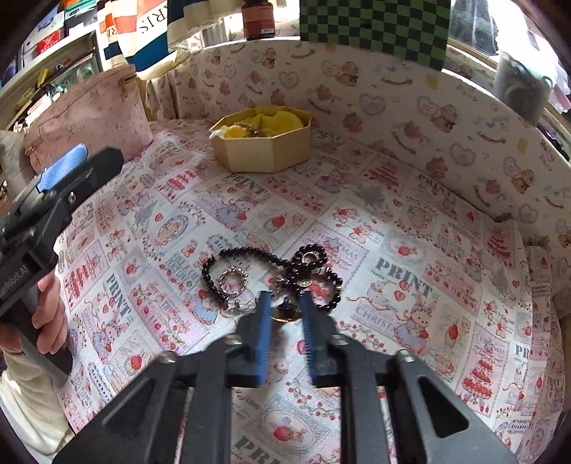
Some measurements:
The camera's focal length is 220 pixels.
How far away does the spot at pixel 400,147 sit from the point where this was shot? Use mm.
250mm
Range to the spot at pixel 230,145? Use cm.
20.6cm
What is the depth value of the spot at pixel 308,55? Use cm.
22.1cm
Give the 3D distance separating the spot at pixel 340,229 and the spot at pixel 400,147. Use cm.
17.1cm
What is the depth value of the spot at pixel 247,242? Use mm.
179mm
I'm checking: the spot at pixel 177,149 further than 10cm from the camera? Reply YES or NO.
YES
